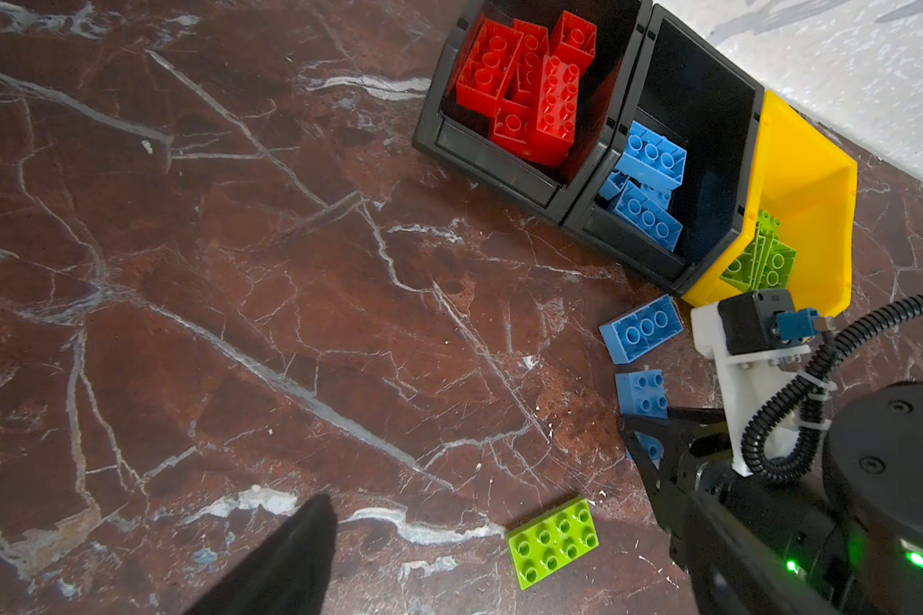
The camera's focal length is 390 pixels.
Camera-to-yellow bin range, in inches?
15.0 inches or so.
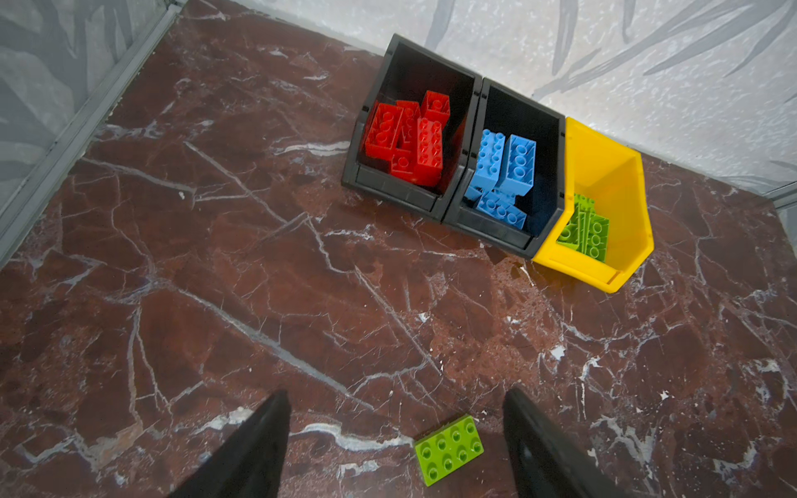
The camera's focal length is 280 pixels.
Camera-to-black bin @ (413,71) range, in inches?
14.2 inches or so.
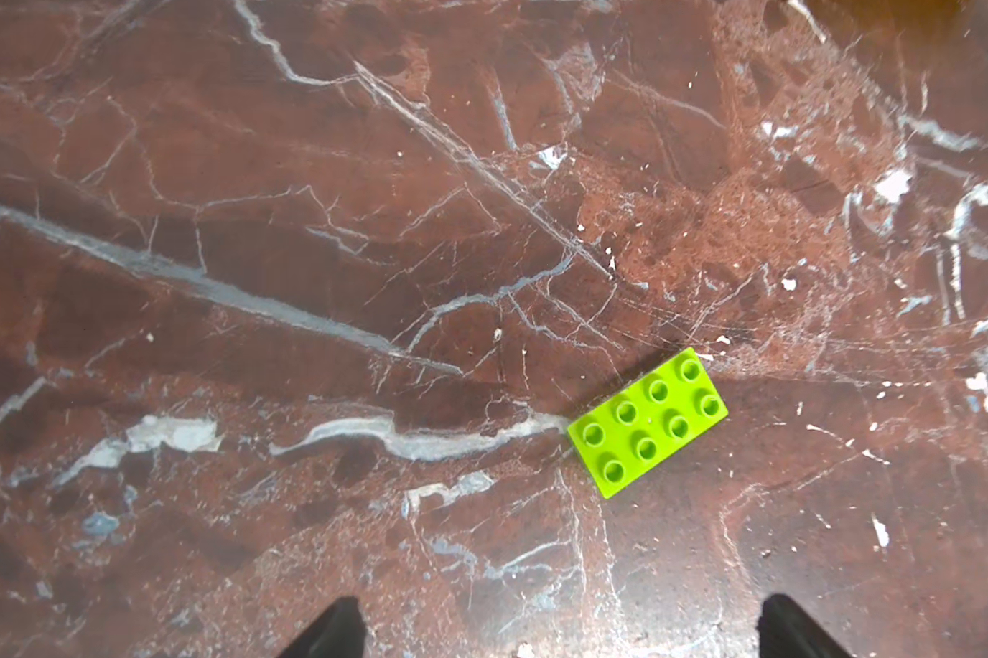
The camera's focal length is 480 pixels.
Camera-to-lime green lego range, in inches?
7.9 inches or so.
